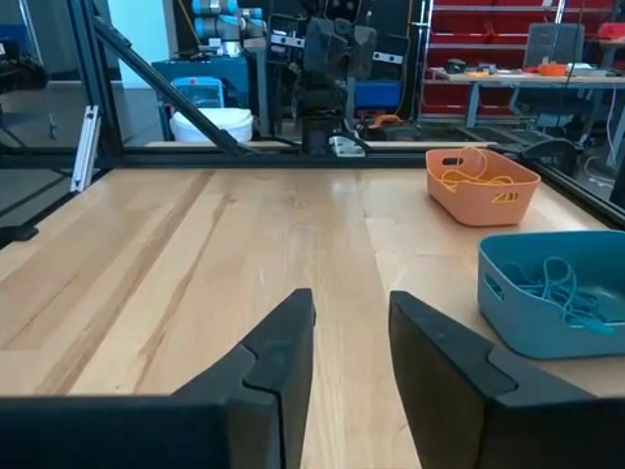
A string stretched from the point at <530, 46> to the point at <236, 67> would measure 2.27 m.
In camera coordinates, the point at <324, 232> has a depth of 0.51 m.
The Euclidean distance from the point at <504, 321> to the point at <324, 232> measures 0.24 m.
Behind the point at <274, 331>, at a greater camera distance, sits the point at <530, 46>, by 3.07 m.
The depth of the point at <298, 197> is 0.62 m.
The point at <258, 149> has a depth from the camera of 0.77 m.
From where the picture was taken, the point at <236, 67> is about 2.33 m away.
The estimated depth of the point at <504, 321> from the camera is 0.32 m.
